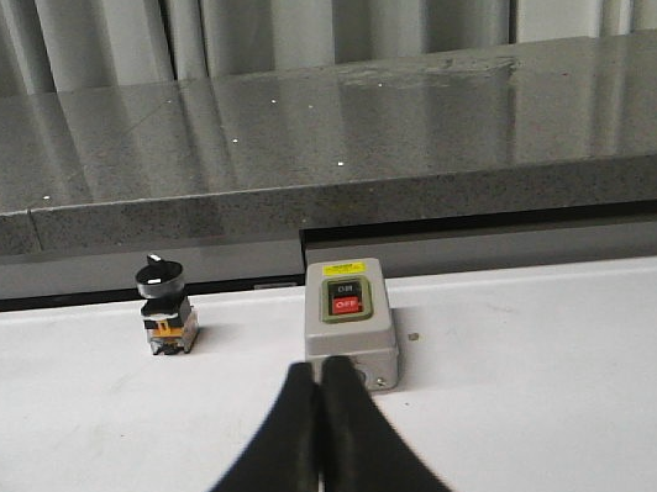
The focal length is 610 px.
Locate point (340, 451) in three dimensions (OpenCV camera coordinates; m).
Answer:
(0.002, 0.028, 0.082)

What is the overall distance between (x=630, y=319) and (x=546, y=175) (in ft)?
0.408

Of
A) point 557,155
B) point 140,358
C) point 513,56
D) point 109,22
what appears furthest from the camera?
point 109,22

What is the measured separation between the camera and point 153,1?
40.43 inches

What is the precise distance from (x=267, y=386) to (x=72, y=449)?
0.128 metres

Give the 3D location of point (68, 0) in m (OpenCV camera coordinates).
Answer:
(-0.448, -0.423, 1.043)

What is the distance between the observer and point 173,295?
446 millimetres

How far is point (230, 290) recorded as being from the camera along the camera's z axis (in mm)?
553

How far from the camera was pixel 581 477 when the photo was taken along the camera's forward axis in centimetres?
32.4

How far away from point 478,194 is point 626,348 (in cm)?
15.6

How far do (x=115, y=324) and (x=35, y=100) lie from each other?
69.2 cm

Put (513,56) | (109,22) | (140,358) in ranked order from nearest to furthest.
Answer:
(140,358)
(513,56)
(109,22)

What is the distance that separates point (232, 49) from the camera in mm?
1080

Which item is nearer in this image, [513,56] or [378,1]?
[513,56]

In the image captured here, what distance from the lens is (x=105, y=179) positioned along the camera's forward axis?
0.568 m

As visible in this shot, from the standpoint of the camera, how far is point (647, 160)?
0.480 metres

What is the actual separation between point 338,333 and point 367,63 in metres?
0.772

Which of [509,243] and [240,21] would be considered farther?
[240,21]

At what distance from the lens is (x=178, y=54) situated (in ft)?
3.507

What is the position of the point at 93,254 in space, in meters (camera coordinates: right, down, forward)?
(-0.206, 0.008, 0.529)

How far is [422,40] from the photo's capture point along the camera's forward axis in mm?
1076

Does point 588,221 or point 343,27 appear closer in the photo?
point 588,221

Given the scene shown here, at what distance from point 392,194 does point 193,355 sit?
202mm
